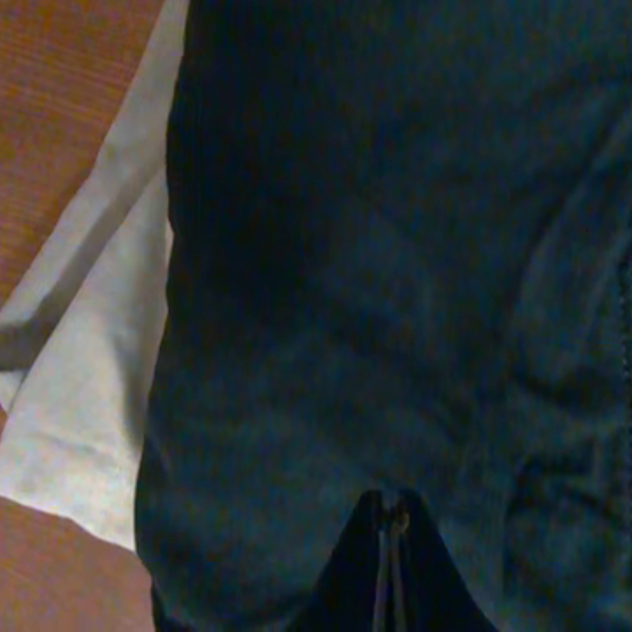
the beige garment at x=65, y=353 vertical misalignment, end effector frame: 0.029 m down
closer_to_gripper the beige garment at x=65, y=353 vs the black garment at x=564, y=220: The black garment
